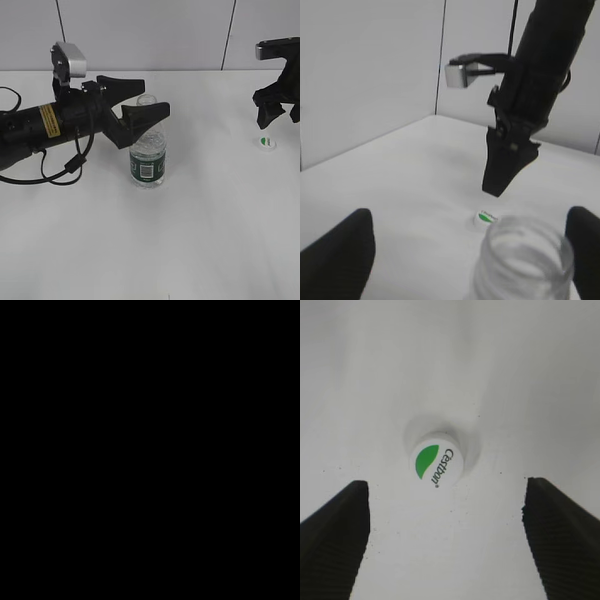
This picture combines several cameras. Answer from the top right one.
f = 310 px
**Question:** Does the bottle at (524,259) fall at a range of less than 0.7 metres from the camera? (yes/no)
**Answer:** yes

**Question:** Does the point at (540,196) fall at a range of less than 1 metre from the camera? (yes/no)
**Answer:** yes

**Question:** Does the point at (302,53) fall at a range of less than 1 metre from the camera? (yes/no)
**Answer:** yes

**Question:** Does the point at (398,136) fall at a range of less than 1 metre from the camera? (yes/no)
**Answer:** yes

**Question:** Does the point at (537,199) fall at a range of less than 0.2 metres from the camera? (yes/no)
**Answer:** no

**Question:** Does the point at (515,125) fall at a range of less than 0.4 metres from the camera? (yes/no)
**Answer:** yes

